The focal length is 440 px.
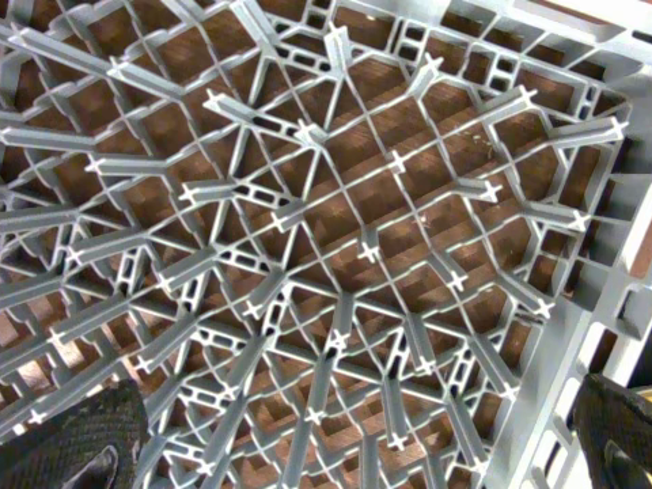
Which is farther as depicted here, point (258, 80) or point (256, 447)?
point (256, 447)

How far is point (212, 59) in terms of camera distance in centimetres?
32.1

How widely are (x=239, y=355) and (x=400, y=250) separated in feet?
0.46

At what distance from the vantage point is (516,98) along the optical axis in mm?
284

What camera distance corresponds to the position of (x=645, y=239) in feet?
1.00

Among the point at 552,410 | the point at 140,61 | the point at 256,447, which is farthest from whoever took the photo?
the point at 256,447

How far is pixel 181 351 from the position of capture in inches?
13.92

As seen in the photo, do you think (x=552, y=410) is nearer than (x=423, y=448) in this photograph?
Yes

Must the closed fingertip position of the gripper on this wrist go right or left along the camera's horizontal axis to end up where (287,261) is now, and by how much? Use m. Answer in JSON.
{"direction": "left", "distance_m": 0.035}

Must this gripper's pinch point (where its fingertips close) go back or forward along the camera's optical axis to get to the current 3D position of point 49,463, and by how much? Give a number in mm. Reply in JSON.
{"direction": "back", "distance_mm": 24}

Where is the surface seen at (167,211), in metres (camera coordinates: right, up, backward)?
(-0.117, 0.025, -0.341)

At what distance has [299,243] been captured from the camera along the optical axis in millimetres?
335

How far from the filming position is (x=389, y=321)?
1.113 ft

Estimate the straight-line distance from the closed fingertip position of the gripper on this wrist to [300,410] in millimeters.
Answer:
278

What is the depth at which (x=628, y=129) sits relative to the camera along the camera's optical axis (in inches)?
11.38

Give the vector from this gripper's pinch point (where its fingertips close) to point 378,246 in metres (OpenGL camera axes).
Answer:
(0.032, 0.032, -0.227)

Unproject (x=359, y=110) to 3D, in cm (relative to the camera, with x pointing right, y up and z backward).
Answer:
(2.5, 9.7, -31.8)

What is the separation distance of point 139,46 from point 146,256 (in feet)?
0.49

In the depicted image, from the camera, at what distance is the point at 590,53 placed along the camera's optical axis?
10.42 inches

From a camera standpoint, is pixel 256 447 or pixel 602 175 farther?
pixel 256 447

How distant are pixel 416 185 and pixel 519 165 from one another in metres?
0.08

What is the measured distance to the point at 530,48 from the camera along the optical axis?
0.29 m

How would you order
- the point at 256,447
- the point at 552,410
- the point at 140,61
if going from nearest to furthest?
the point at 552,410, the point at 140,61, the point at 256,447

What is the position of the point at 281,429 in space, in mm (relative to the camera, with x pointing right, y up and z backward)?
(-35, -151, -363)

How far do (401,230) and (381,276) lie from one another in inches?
1.52

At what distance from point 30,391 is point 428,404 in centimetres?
32.0

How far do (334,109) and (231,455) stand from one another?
0.930 ft
